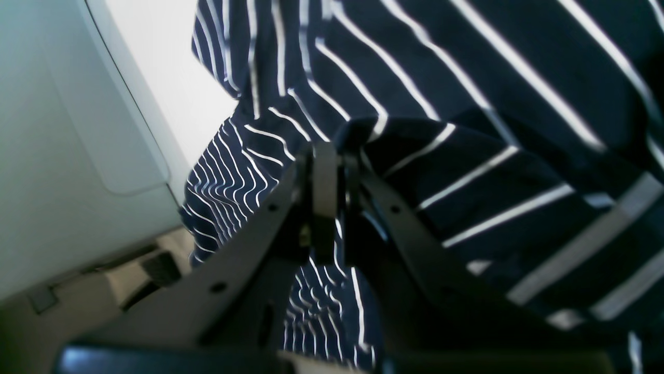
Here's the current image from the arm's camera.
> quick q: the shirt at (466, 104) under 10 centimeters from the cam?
No.
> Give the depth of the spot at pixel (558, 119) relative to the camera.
13.2 centimeters.
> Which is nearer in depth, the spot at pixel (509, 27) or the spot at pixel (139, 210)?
The spot at pixel (509, 27).
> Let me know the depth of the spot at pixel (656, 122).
11.1 centimeters.
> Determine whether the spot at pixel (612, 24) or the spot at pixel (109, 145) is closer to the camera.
The spot at pixel (612, 24).
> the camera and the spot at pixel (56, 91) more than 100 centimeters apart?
No.
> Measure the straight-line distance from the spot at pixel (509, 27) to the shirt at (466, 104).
3.9 centimeters.
